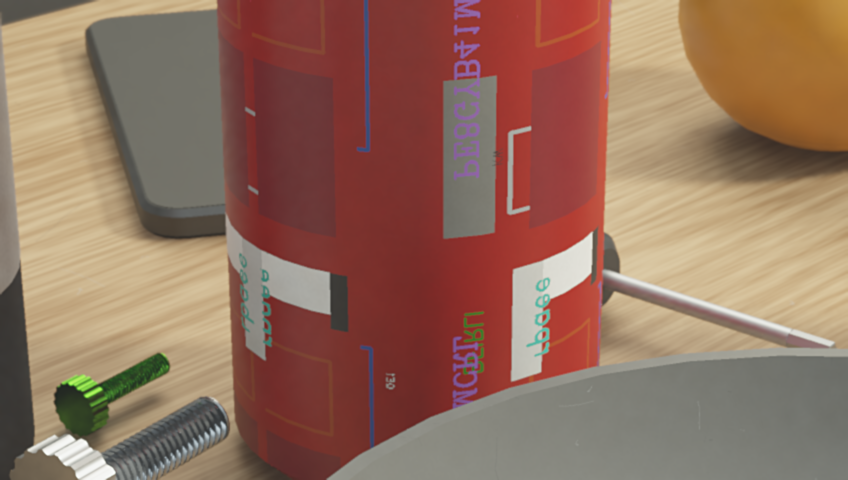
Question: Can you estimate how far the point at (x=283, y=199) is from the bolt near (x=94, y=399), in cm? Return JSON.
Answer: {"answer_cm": 7.3}

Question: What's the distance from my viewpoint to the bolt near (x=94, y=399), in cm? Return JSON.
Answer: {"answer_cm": 44.6}

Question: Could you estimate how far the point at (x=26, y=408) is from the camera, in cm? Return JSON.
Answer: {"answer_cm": 44.0}

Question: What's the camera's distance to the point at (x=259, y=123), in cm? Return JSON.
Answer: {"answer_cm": 39.9}

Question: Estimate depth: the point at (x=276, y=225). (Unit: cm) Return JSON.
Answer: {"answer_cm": 40.4}

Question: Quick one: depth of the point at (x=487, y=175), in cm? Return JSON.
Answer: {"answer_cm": 39.2}

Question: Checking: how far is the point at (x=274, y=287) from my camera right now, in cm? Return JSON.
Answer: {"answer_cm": 41.0}

